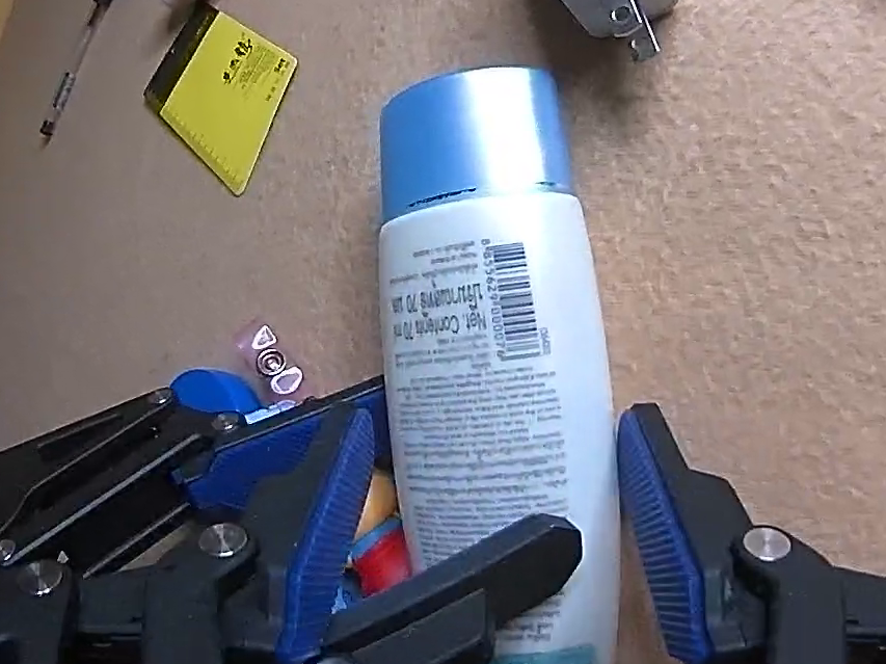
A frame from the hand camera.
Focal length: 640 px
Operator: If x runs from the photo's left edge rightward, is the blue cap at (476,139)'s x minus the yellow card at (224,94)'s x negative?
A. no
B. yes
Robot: A.
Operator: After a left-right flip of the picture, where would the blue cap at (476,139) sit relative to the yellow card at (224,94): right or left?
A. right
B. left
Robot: B.
